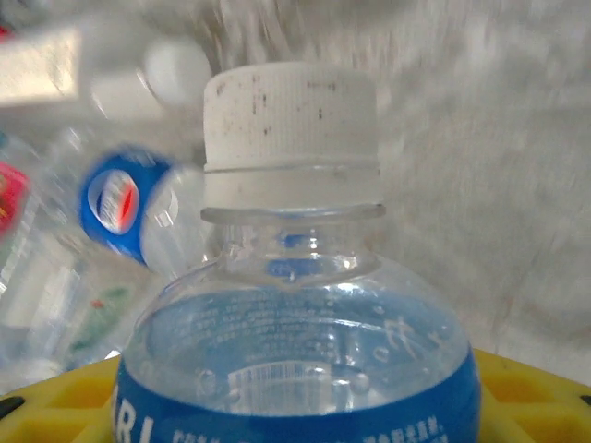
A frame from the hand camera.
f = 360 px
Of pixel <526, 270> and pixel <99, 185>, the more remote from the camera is pixel <99, 185>.
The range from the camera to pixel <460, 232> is 6 in.
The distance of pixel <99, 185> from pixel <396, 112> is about 6 in.
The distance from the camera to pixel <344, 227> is 3 in.
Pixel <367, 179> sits 3 in from the camera.
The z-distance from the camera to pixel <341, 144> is 3 in.
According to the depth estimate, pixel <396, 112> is 6 in from the camera.
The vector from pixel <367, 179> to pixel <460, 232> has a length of 4 in.
